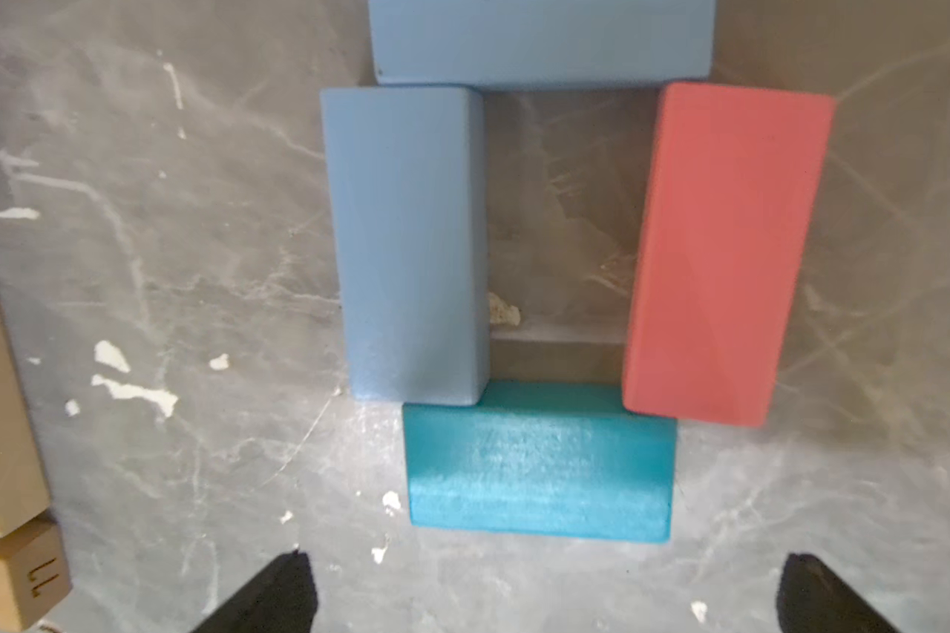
Compute the distance from the fingertips to the teal brick.
=> 0.021 meters
